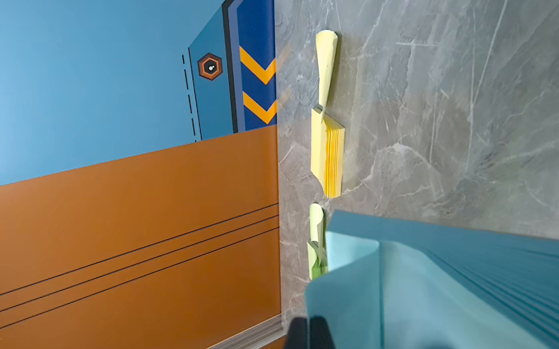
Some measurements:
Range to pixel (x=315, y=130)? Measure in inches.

19 inches.

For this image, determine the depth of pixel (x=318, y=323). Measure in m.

The depth is 0.09 meters.

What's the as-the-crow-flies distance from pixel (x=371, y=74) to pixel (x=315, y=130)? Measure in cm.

Roughly 15 centimeters.

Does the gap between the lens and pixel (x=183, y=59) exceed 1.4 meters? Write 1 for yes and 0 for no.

0

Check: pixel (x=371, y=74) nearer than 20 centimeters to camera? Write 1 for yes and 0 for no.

0

